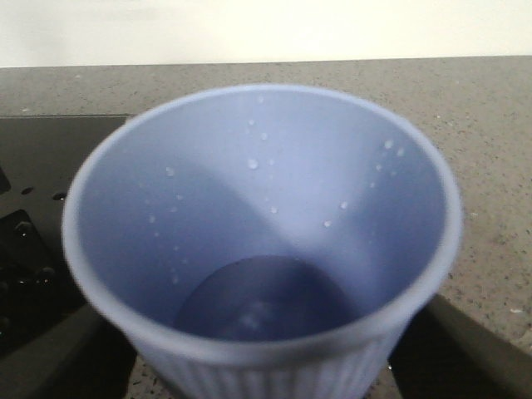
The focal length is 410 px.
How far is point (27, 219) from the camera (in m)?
0.211
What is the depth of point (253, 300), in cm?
14.0
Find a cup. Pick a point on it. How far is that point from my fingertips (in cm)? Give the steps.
Where the fingertips would meet: pixel (271, 301), depth ≈ 11.7 cm
Cup: pixel (314, 176), depth ≈ 12.2 cm
Forward = object depth - fingertip depth = 12.2 - 11.7 = 0.5 cm
Right of the fingertips ≈ 1.3 cm
Down from the fingertips ≈ -3.6 cm
Straight-line distance = √(forward² + right² + down²) = √(0.5² + 1.3² + (-3.6)²) = 3.9 cm
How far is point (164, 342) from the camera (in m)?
0.063
